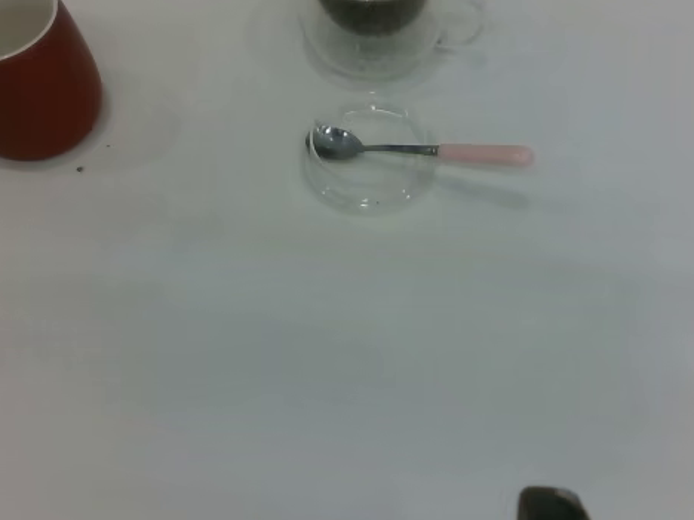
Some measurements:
Of the point at x=450, y=15 and the point at x=303, y=471, the shallower in depth is the point at x=303, y=471.
The point at x=340, y=476 lies at a distance from the point at x=51, y=354 of about 0.177 meters.
The camera's distance to the point at x=132, y=323 comes out to 0.518 meters.
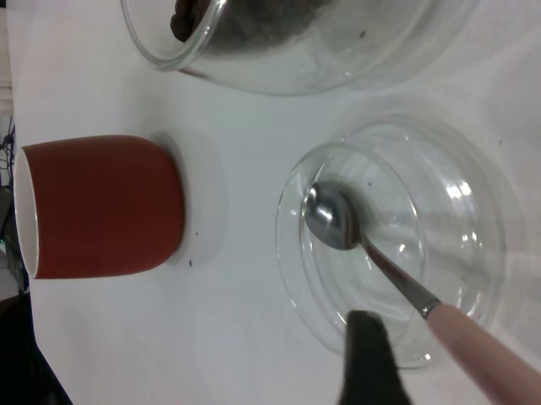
Of the point at x=396, y=187 and the point at x=122, y=301, the shallower in depth is the point at x=396, y=187.
The point at x=122, y=301 lies at a distance from the point at x=73, y=384 of about 0.284 meters.
The camera's distance to the point at x=204, y=202 comes out to 0.313 meters.
